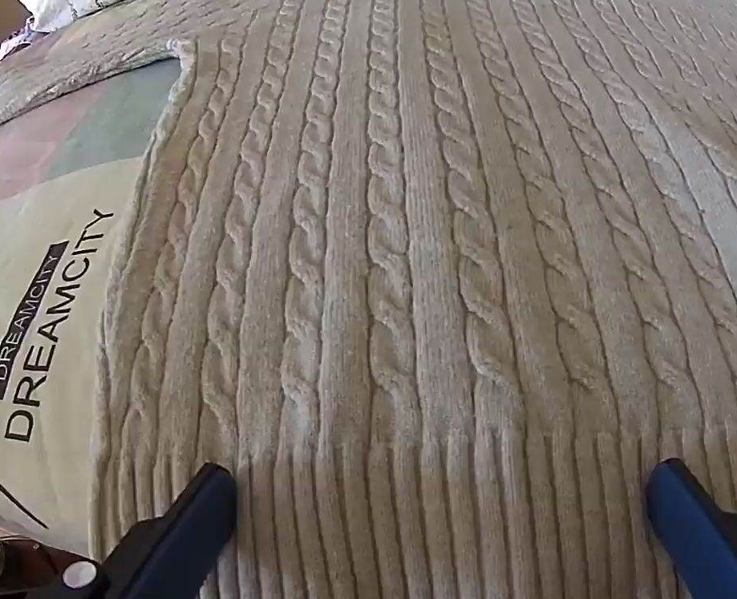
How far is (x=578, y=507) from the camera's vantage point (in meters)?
0.096

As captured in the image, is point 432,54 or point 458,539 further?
point 432,54

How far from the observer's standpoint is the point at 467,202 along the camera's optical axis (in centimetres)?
14.7

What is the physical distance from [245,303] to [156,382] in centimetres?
3.4

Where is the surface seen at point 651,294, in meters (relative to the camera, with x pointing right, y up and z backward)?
(0.080, 0.002, -0.124)

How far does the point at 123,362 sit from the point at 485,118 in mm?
150

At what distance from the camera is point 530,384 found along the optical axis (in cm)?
11.2

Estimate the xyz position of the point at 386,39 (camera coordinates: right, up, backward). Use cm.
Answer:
(0.5, 12.8, -21.8)

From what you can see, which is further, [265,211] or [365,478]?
[265,211]

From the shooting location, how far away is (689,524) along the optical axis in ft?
0.242

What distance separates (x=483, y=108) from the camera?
17.7cm

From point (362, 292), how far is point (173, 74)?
0.209 meters

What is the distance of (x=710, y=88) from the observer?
0.185 meters

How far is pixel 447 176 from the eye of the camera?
15.5cm

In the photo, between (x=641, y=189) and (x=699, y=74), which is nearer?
(x=641, y=189)

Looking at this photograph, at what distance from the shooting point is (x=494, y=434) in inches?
4.19

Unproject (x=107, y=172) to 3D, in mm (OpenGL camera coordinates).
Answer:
(-125, 60, -204)

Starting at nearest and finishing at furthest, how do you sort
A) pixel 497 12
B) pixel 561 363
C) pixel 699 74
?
pixel 561 363
pixel 699 74
pixel 497 12

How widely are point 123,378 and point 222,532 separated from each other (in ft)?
0.183

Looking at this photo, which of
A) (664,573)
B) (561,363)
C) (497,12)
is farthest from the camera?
(497,12)

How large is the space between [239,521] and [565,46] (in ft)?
0.805

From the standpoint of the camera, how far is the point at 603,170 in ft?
0.505

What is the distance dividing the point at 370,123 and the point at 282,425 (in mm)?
114
